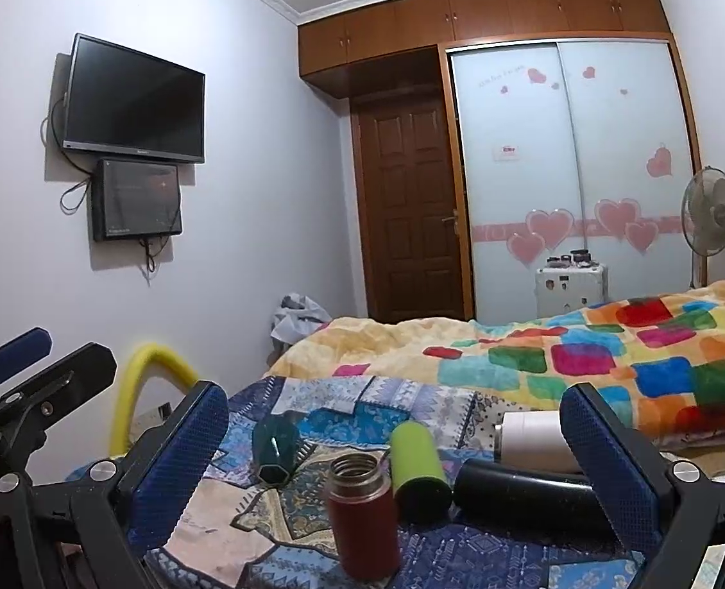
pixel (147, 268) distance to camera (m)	1.4
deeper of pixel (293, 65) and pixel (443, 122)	pixel (443, 122)
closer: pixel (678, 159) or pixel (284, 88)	pixel (678, 159)
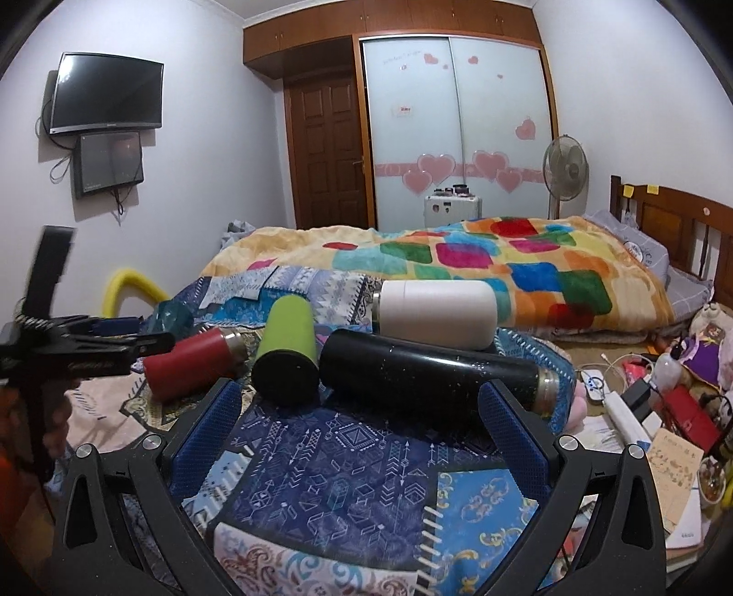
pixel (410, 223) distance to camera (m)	2.1
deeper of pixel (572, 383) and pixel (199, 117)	pixel (199, 117)
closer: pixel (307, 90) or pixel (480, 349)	pixel (480, 349)
